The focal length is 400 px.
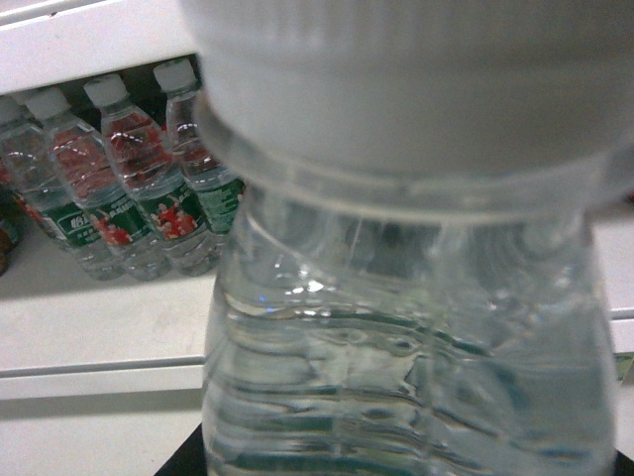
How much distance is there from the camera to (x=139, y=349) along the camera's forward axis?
1.317 feet

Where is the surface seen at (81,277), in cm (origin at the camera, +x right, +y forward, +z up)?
(-32.1, 51.7, -4.1)

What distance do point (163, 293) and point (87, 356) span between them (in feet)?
0.324

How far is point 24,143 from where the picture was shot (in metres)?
0.394

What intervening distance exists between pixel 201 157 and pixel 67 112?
0.133m

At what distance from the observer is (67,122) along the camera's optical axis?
0.369 meters

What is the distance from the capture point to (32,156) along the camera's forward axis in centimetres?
39.8

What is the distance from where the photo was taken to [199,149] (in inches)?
14.26

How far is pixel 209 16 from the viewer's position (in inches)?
9.18

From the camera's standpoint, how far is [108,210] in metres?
0.406

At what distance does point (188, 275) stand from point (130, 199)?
0.349 ft

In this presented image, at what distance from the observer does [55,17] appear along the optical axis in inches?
6.72

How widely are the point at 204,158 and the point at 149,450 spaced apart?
1.516 ft

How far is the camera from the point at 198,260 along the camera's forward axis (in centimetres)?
45.0

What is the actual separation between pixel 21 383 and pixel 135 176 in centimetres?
25.6

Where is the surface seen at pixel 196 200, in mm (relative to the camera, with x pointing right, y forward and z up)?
(-135, 415, 48)

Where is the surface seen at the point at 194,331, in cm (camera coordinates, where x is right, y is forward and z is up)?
(-13.3, 40.3, -8.7)

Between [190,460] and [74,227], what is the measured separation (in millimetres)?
442
